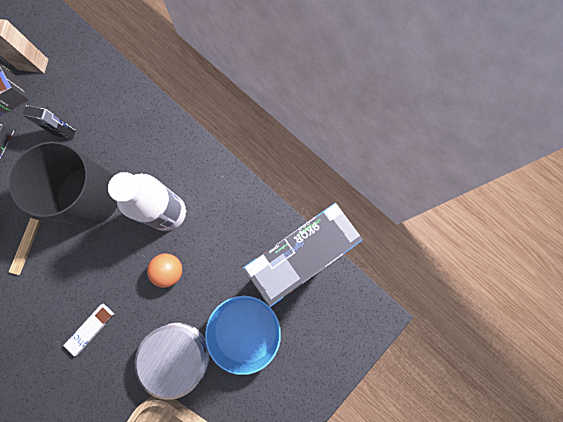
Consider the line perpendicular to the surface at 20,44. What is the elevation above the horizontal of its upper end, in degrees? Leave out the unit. 0
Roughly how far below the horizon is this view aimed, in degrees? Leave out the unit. 80
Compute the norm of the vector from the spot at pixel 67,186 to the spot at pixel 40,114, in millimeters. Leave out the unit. 100
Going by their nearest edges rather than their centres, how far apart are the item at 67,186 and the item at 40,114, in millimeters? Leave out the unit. 45
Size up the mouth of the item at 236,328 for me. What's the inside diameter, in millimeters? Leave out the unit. 87
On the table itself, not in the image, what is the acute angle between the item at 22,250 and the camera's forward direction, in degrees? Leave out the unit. 15
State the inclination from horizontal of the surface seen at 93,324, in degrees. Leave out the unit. 1
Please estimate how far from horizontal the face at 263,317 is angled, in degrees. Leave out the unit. 0
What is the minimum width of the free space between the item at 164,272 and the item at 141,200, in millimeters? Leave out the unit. 33
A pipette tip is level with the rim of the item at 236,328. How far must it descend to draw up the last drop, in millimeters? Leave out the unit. 31
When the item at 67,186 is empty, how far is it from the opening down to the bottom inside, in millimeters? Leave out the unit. 88
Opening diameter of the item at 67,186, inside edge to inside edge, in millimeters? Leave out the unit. 85
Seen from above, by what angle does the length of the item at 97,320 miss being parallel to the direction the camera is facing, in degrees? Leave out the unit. 40
